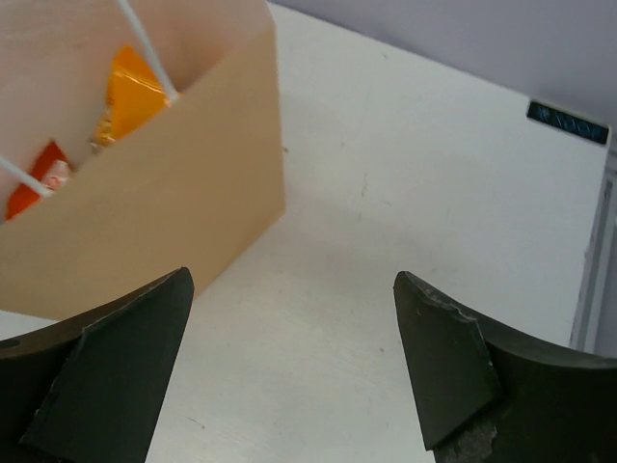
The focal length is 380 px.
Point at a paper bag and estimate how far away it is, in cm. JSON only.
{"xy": [185, 192], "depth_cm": 25.1}
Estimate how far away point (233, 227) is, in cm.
36.4
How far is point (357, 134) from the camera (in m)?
0.492
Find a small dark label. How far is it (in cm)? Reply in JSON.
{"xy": [594, 132], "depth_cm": 50.4}
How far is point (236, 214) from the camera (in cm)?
34.8
